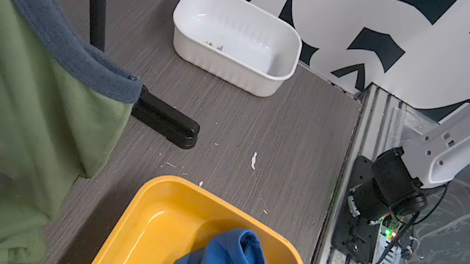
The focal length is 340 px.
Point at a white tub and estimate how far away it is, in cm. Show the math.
Location: (232, 39)
Opposite edges: (175, 9), (294, 70)
Size in the image = sqrt((294 - 175)**2 + (70 - 9)**2) = 134 px
Physical size ~ 25.8 cm
Depth = focal length * physical size / size in the image = 340 * 25.8 / 134 = 65.5 cm
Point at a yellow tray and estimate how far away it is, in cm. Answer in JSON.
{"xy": [172, 219], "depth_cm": 50.3}
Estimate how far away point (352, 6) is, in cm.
68.2
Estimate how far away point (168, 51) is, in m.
0.664
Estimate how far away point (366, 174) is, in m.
0.637
